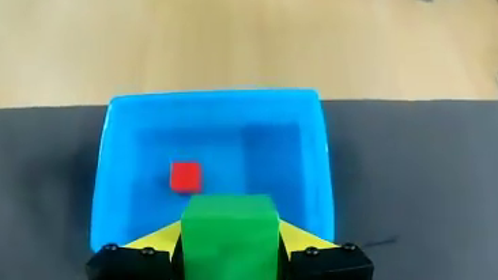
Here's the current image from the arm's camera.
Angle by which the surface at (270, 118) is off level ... 84°
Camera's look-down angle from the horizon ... 69°
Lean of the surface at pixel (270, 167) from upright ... 89°
